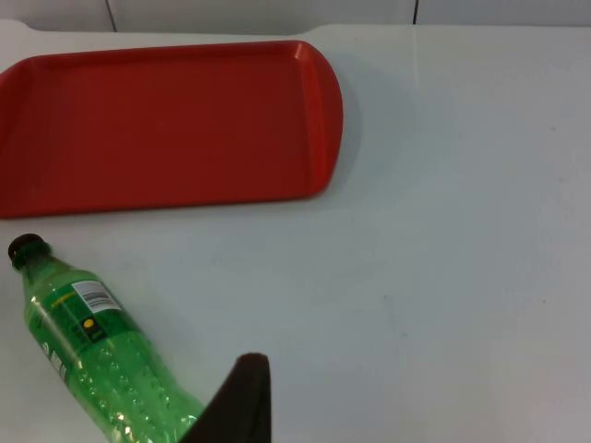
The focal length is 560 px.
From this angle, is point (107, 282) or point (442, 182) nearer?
point (107, 282)

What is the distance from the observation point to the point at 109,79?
0.66 meters

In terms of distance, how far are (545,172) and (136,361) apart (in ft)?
1.33

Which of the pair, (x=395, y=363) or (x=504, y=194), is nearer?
(x=395, y=363)

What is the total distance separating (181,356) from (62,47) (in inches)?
19.03

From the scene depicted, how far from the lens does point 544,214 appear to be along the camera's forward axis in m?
0.50

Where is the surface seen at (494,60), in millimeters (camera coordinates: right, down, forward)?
(231, -205, 655)

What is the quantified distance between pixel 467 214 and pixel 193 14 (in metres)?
0.45

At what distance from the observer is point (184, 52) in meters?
0.67

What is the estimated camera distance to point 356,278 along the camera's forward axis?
1.530 feet

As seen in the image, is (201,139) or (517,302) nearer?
(517,302)

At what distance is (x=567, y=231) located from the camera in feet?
1.61

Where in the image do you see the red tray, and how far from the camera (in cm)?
[167, 125], 59.9 cm

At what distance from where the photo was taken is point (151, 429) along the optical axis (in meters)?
0.36

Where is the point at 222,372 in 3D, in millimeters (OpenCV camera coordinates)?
(-54, 100, 418)

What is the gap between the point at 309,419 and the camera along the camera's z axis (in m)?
0.39

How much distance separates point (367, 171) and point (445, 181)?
0.244ft

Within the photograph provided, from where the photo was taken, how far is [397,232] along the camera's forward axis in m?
0.50

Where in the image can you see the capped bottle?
(93, 354)
